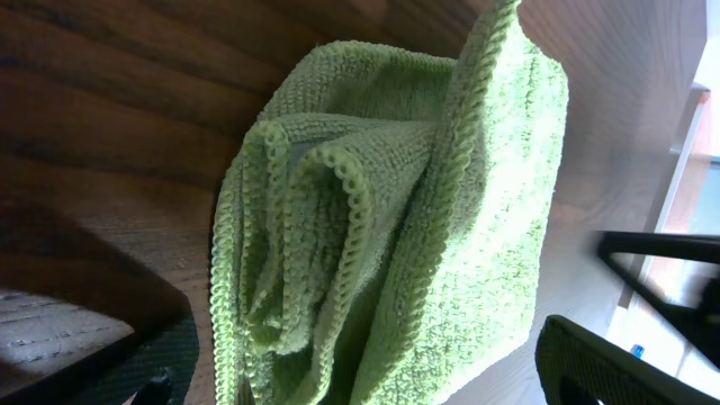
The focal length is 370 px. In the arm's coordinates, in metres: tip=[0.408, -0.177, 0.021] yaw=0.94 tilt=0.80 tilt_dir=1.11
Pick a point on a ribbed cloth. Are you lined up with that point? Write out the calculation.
Ribbed cloth: pixel (384, 203)
Where the gripper would land if it went straight down: (358, 332)
Error right in the image: about -0.002 m
Error up in the image: about 0.038 m
Image right, in the arm's axes = (cos(yaw), sin(yaw)) = (cos(0.94), sin(0.94)) = (0.590, 0.808)
Image up, in the arm's axes = (-sin(yaw), cos(yaw)) = (-0.808, 0.590)
Move = error right * image right + error up * image up = -0.002 * (0.590, 0.808) + 0.038 * (-0.808, 0.590) = (-0.032, 0.021) m
New position = tip + move = (0.408, -0.177) + (-0.032, 0.021) = (0.376, -0.156) m
Length of the move = sqrt((-0.032)^2 + 0.021^2) = 0.038 m
Lined up (within 0.02 m)? 0.038 >= 0.02, so no
